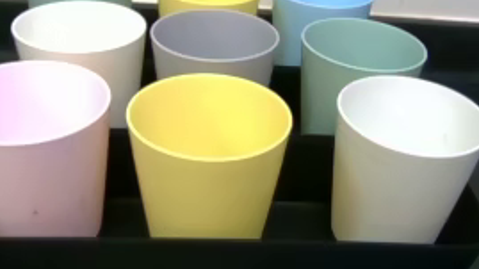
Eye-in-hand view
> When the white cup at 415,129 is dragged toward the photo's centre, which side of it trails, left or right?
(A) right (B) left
(A)
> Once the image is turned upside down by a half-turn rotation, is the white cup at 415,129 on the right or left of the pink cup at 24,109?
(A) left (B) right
(A)
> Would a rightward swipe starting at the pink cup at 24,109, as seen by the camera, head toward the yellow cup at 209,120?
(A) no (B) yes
(B)
